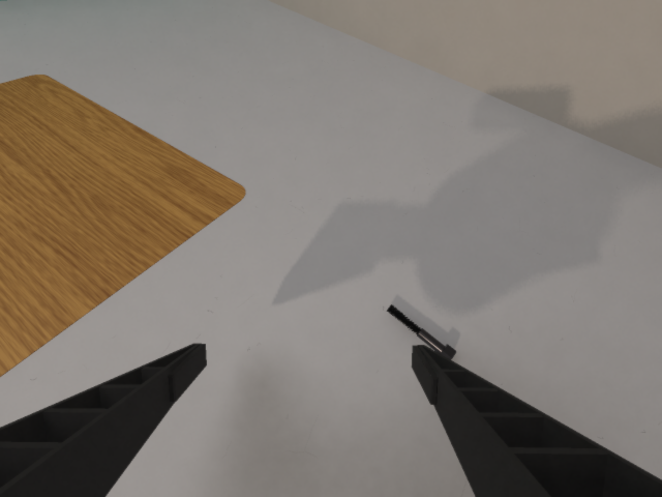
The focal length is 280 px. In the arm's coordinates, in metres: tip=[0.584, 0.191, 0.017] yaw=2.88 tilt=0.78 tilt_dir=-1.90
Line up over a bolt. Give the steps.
Bolt: pixel (423, 333)
Going straight down, the gripper lands at: (308, 375)
Offset right in the picture ≈ 0.065 m
Offset up in the picture ≈ 0.023 m
Picture right, in the arm's axes = (cos(yaw), sin(yaw)) = (cos(2.88), sin(2.88)) = (-0.966, 0.259)
Picture up, in the arm's axes = (-sin(yaw), cos(yaw)) = (-0.259, -0.966)
Move = offset right × picture right + offset up × picture up = 0.065 × (-0.966, 0.259) + 0.023 × (-0.259, -0.966) = (-0.069, -0.005) m
Goal = tip + move = (0.584, 0.191) + (-0.069, -0.005) = (0.515, 0.186) m
Distance to move = √((-0.069)² + (-0.005)²) = 0.069 m
Already lined up (within 0.02 m)? 0.069 ≥ 0.02, so no
